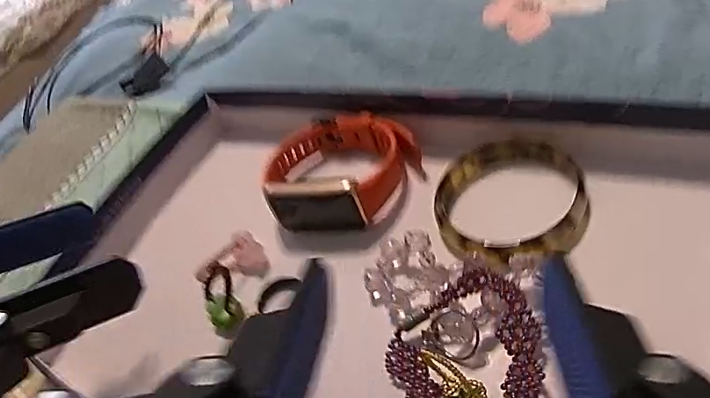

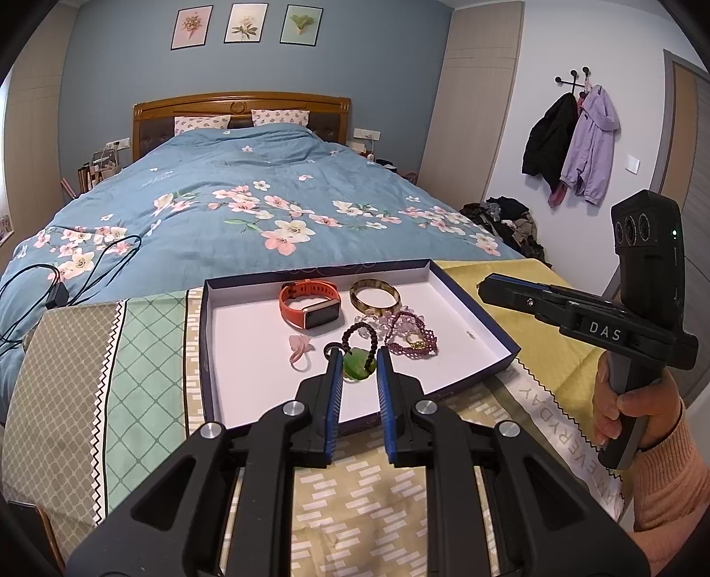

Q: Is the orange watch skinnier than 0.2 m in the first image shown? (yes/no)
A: yes
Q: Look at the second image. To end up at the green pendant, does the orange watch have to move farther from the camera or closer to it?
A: closer
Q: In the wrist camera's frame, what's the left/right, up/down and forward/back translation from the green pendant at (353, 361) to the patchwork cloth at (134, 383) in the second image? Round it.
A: left: 0.20 m, then down: 0.05 m, then forward: 0.05 m
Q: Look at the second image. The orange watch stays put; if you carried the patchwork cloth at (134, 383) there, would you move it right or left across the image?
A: right
